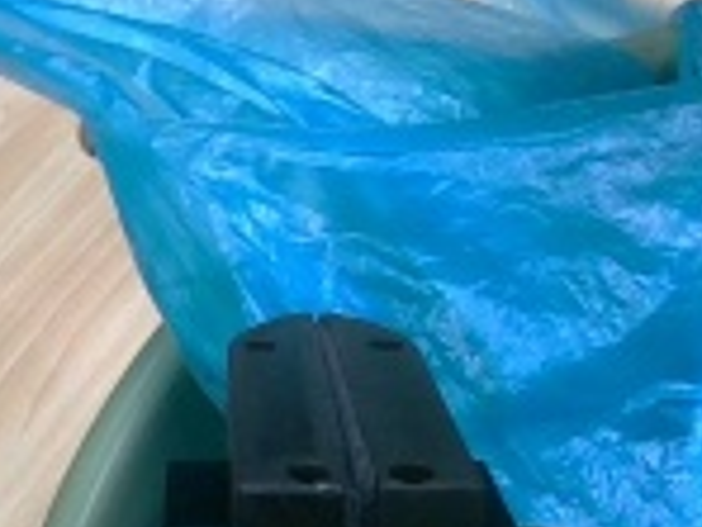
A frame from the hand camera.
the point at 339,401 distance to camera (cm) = 9
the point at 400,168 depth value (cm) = 15
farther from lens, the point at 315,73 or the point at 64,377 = point at 64,377
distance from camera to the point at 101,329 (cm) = 39
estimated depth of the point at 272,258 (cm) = 14
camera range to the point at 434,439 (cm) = 9
